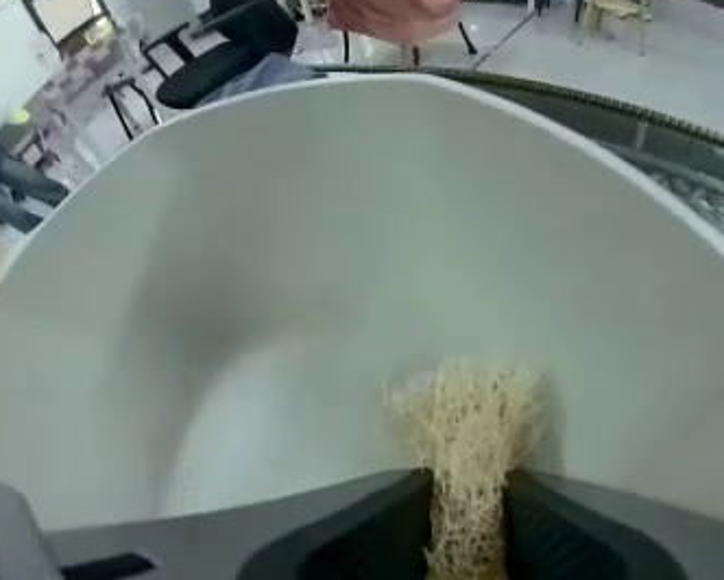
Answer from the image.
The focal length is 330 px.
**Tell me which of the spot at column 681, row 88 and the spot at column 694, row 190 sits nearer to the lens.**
spot at column 694, row 190

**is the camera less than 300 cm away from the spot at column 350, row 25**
yes

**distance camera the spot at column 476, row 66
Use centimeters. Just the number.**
159

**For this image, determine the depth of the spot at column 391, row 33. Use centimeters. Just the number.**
136

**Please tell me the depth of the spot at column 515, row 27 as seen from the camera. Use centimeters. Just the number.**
184

